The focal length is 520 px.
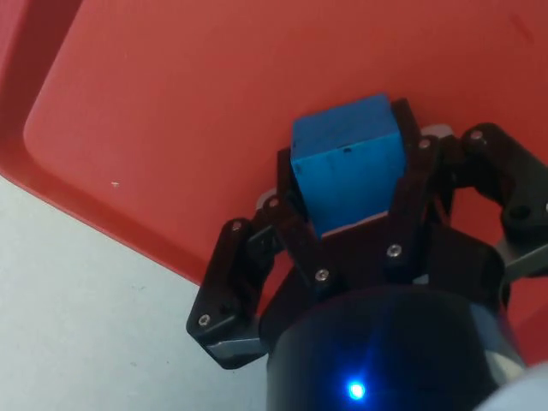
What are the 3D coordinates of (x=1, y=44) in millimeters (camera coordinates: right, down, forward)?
(-127, -79, 243)

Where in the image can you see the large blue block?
(348, 162)

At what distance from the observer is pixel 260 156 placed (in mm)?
290

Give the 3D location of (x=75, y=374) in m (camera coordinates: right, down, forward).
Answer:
(-0.151, 0.121, 0.397)

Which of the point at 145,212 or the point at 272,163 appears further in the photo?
the point at 145,212

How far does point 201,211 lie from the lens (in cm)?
31.3

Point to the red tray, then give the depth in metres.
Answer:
(171,103), 0.277 metres

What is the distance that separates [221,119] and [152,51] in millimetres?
48

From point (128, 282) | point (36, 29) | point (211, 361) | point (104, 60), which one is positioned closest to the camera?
point (36, 29)

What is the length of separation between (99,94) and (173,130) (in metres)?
0.042

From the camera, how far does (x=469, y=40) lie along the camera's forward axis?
0.250m

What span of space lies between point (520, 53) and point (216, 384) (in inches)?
11.75

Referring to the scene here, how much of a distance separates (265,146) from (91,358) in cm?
21.8

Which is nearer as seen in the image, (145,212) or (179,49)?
(179,49)

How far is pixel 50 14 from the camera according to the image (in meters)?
0.244

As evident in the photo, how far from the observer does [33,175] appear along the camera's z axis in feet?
0.978

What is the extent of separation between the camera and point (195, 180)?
0.988ft

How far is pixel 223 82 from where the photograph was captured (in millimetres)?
269

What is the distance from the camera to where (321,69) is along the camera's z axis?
10.32 inches
